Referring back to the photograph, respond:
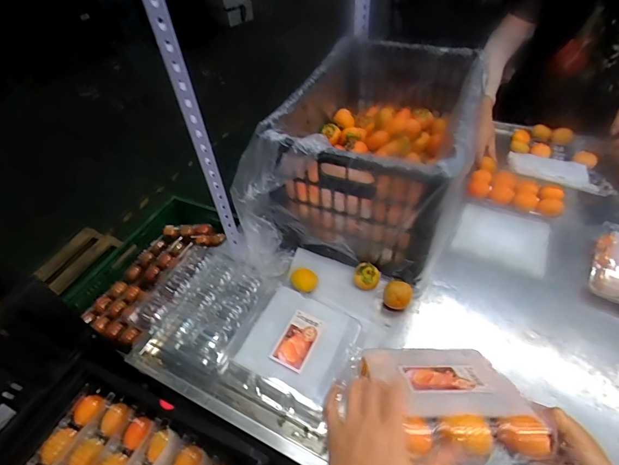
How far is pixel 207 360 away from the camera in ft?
1.982

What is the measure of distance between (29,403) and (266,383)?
1.423 feet

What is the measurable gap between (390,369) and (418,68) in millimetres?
700

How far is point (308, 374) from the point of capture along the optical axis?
58.1 cm

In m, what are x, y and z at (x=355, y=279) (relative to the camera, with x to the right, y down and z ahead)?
(0.094, 0.097, 0.726)

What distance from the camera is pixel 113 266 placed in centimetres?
122.4

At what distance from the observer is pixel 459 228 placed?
0.796 metres

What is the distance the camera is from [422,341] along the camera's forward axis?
674mm

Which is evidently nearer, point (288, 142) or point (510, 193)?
point (288, 142)

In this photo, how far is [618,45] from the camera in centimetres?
85.1

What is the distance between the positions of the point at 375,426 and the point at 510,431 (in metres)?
0.154

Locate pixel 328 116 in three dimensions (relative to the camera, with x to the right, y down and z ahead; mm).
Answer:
(47, -291, 889)

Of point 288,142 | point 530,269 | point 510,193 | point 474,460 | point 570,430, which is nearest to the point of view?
point 474,460

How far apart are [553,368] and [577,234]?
0.320m

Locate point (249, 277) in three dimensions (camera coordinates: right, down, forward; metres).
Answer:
(-0.120, 0.089, 0.705)

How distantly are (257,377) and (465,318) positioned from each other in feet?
1.372

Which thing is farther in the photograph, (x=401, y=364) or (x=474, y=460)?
(x=401, y=364)

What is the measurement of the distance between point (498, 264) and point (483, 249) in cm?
4.3

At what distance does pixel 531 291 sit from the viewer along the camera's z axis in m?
0.711

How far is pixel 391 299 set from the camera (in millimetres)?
674

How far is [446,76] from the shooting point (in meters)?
0.825

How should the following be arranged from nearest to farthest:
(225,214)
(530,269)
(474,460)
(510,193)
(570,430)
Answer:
(474,460) < (570,430) < (225,214) < (530,269) < (510,193)

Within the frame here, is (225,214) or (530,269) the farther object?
(530,269)
